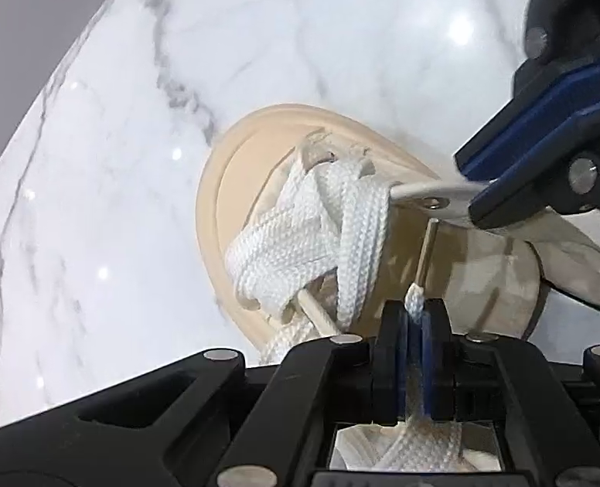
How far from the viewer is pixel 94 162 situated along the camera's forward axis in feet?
1.326

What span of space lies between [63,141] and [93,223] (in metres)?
0.105

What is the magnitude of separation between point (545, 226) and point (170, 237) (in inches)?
9.02

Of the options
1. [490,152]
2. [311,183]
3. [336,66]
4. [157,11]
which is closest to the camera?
[490,152]

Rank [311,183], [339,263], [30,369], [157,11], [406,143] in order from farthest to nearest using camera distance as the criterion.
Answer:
[157,11] → [30,369] → [406,143] → [311,183] → [339,263]

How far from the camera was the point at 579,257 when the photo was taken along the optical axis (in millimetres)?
159

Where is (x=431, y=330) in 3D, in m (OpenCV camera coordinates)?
(0.028, 0.019, 0.124)

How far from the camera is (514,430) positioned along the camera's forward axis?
0.079 metres

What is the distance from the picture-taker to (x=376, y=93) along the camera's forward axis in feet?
0.960

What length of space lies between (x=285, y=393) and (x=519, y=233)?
0.335 feet

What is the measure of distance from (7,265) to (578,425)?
450mm

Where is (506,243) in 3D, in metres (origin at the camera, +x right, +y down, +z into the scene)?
(0.064, 0.001, 0.171)

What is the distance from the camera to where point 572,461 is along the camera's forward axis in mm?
62

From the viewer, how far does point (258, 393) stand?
107mm

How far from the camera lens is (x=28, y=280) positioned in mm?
401

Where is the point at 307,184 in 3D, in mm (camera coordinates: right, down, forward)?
(2, -19, 183)

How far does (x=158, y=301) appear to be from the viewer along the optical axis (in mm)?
322

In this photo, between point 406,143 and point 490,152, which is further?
point 406,143

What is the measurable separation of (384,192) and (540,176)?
0.166 ft

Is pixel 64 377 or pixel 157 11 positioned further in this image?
pixel 157 11

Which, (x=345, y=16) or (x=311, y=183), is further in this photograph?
(x=345, y=16)

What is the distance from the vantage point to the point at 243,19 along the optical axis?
1.231 feet

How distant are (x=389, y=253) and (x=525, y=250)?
4.6 cm
